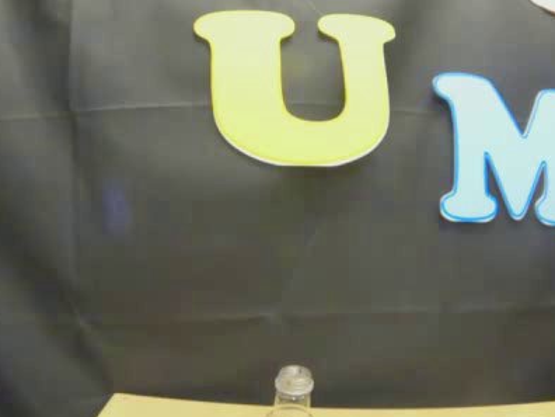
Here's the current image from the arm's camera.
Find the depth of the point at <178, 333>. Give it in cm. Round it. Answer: In camera coordinates, the point at <178, 333> has a depth of 72 cm.
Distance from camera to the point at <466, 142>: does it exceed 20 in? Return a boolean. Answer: true
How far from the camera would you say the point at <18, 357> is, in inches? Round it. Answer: The range from the camera to the point at <18, 357> is 26 in.
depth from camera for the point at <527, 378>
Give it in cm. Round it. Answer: The range from the camera to the point at <527, 378> is 78 cm.
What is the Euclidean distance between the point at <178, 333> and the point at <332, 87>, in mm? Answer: The estimated distance from the point at <332, 87> to the point at <178, 333> is 554 mm.
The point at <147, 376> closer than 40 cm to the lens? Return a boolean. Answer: false
